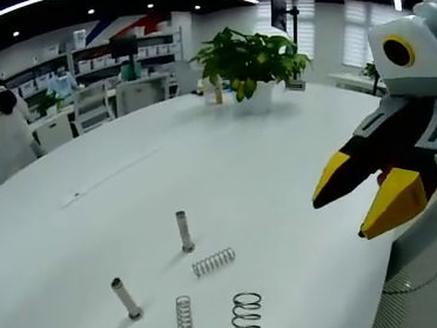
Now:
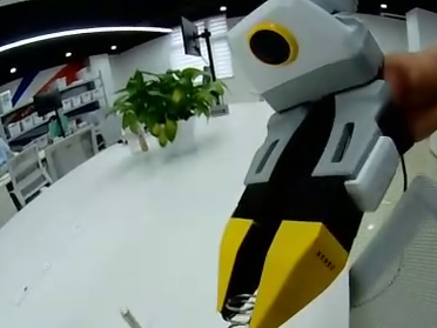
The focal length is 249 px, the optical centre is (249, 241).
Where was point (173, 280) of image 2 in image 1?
[229, 209]
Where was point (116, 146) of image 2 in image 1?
[189, 96]
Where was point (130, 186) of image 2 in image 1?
[200, 129]
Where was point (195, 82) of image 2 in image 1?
[281, 50]
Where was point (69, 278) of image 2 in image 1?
[125, 191]
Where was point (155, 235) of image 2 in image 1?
[219, 171]
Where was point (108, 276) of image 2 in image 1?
[165, 195]
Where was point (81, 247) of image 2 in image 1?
[142, 169]
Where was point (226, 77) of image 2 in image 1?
[306, 58]
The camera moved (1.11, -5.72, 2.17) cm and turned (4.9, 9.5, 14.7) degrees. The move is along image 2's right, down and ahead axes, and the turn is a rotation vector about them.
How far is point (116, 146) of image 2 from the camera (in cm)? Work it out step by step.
In image 1: (189, 96)
Lens distortion: too large to triangulate
Depth by eye: about 118.0 cm
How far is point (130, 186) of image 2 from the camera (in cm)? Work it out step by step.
In image 1: (200, 129)
Lens distortion: too large to triangulate
Depth by eye: about 65.6 cm
